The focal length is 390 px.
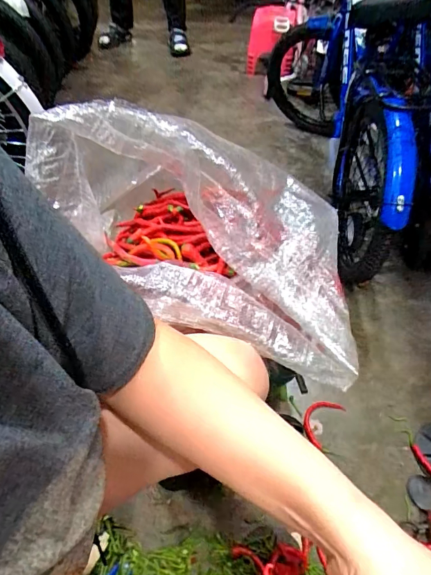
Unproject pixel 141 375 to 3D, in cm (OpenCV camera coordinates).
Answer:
(-5.6, 6.6, 29.0)

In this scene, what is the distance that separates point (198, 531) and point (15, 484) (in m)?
0.607

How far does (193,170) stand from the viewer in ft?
1.731

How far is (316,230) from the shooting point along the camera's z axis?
0.569 meters

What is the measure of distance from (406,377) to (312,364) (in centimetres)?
56.6

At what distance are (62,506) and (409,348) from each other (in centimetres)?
94.9

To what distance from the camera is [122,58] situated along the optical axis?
2.044 metres

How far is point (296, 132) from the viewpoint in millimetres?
1644

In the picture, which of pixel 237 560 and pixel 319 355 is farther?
pixel 237 560

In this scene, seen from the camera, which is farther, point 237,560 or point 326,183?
point 326,183

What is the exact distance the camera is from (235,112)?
185.3 centimetres

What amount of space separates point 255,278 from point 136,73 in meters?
1.942

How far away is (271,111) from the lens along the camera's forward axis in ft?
5.684

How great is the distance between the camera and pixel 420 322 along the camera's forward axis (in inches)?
40.18

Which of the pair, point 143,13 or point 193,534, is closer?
point 193,534

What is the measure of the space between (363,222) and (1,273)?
42.44 inches

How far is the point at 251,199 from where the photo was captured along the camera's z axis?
536 millimetres

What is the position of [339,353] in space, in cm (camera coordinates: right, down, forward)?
(15.2, 8.1, 47.2)

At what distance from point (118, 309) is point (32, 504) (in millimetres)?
119

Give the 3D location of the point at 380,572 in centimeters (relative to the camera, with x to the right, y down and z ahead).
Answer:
(9.2, 15.8, 21.4)

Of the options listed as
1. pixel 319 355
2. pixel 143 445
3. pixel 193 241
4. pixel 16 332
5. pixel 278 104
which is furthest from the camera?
pixel 278 104

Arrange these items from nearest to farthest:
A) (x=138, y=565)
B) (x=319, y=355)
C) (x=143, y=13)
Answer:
(x=319, y=355)
(x=138, y=565)
(x=143, y=13)

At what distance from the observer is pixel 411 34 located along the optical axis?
1131 millimetres
